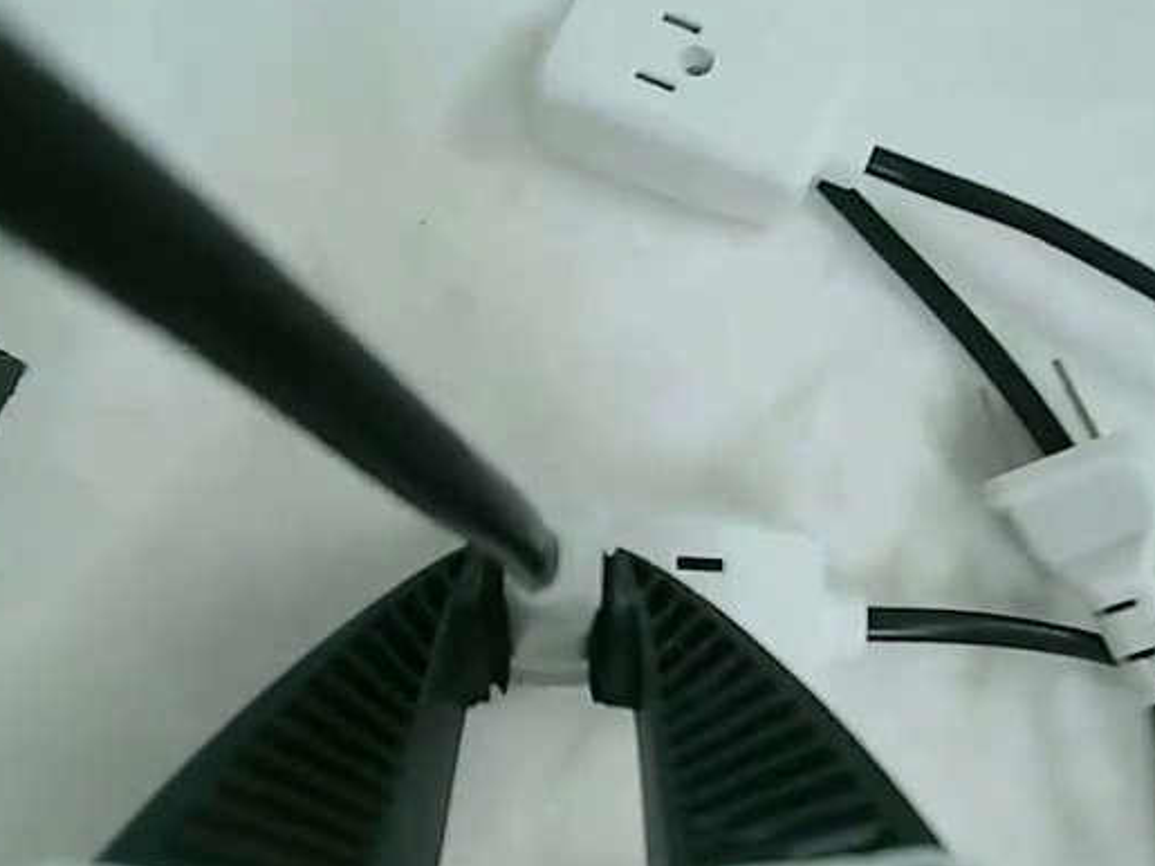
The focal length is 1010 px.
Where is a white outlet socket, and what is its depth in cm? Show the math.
Position in the image: (685, 86)
Edge pixels: (552, 43), (839, 125)
Span in the image = √((839 - 552)² + (125 - 43)²) = 298 px
True span ≈ 4.7 cm
Depth = focal length · true span / span in the image = 1010 · 4.7 / 298 = 15.9 cm
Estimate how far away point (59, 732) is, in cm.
15.2
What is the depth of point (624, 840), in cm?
14.9
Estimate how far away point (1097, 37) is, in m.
0.18
